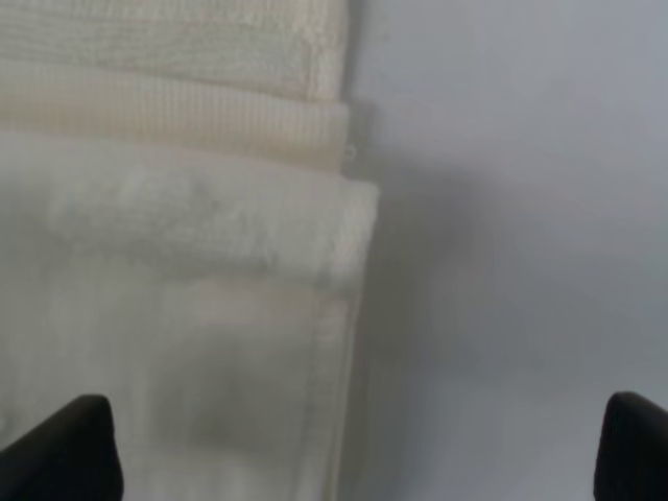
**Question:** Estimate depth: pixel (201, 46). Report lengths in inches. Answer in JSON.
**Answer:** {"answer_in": 5.1}

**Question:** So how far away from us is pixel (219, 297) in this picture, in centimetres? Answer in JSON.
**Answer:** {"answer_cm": 13.6}

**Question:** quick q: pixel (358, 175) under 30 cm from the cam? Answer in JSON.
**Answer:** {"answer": true}

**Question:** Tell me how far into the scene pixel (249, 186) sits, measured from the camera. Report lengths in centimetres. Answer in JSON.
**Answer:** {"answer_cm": 12.0}

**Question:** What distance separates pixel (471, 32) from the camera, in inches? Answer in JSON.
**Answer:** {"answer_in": 5.2}

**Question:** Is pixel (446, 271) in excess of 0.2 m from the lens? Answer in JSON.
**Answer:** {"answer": false}

